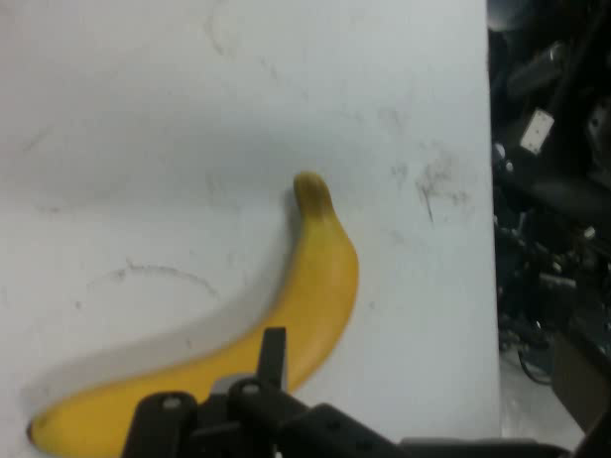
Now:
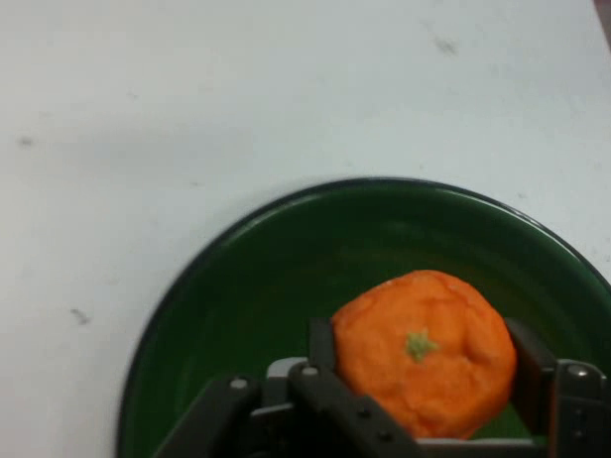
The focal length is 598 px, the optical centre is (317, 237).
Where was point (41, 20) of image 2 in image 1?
out of view
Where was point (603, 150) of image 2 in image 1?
out of view
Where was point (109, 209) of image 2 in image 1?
out of view
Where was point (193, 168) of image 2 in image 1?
out of view
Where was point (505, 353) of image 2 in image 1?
out of view
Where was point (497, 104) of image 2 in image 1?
out of view
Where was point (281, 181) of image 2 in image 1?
out of view
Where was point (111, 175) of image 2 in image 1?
out of view
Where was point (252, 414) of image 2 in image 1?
on the gripper
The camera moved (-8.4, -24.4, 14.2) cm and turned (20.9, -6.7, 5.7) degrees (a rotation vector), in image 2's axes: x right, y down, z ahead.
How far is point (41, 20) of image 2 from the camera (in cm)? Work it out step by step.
Same point in image 1: out of view, so can't triangulate
Depth by eye ≈ 34.1 cm
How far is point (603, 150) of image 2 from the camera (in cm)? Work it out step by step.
Same point in image 1: out of view, so can't triangulate
Depth by eye ≈ 31.6 cm
